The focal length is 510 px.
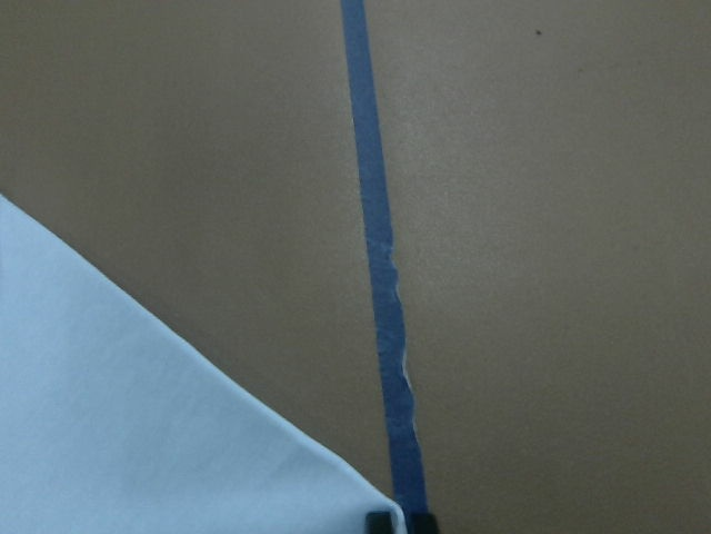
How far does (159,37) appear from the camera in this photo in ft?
0.749

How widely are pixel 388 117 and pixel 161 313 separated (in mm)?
116

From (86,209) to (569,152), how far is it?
189 millimetres

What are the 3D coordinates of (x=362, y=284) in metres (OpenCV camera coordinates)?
(0.002, 0.007, 0.185)

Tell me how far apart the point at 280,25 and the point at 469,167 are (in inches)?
4.21

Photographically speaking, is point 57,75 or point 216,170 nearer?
point 216,170

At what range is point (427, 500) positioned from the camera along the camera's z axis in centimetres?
16.0

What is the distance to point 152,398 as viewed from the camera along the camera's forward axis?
0.176 metres

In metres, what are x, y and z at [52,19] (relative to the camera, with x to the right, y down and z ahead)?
(-0.140, -0.113, 0.236)

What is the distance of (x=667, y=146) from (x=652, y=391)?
9.4cm

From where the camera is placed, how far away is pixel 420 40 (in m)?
0.220

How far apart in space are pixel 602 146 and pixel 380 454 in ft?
0.464

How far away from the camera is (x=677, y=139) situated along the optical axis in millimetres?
197

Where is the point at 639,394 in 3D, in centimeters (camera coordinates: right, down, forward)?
(9.2, 4.2, 16.7)

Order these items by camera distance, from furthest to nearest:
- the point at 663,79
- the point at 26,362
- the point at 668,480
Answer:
the point at 663,79
the point at 26,362
the point at 668,480

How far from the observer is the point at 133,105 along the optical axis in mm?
217

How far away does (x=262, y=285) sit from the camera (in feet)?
0.614

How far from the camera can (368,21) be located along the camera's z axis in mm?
225

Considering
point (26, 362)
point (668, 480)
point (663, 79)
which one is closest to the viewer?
point (668, 480)

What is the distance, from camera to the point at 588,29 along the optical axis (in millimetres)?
216

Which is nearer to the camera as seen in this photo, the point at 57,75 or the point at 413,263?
the point at 413,263

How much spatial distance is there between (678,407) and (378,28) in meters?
0.185

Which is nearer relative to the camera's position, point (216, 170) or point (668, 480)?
point (668, 480)
